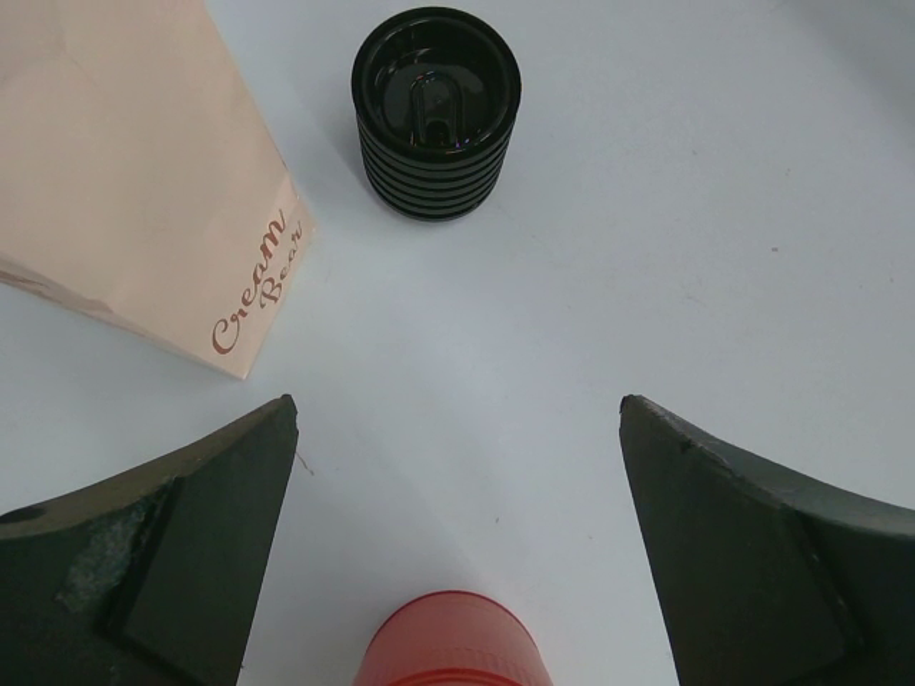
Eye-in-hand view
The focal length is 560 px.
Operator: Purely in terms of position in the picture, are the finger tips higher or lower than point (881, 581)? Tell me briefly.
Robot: The finger tips are higher in the picture.
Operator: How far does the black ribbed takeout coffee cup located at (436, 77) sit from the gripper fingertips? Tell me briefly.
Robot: Roughly 23.6 cm.
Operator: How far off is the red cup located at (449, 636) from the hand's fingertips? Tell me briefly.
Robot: 13.2 cm from the fingertips.
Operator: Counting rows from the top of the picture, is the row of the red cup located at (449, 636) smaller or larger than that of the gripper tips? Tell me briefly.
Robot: The row number is larger for the red cup located at (449, 636).
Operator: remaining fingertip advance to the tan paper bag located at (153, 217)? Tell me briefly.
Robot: Around 9.2 cm forward.
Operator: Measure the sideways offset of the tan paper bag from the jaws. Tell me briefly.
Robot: Probably 11.6 cm to the left.
